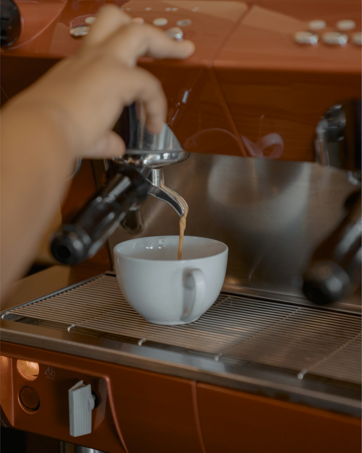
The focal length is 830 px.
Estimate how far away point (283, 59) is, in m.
0.568
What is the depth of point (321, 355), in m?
0.634
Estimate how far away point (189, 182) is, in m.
0.779
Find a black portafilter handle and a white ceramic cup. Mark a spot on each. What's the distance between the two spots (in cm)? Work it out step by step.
Black portafilter handle: pixel (100, 215), depth ≈ 60.9 cm
White ceramic cup: pixel (170, 277), depth ≈ 66.9 cm
Offset across the image ≈ 7.0 cm
Depth offset = 66.9 - 60.9 = 6.0 cm
Straight-line distance = √(offset across the image² + depth offset²) = √(7.0² + 6.0²) = 9.2 cm
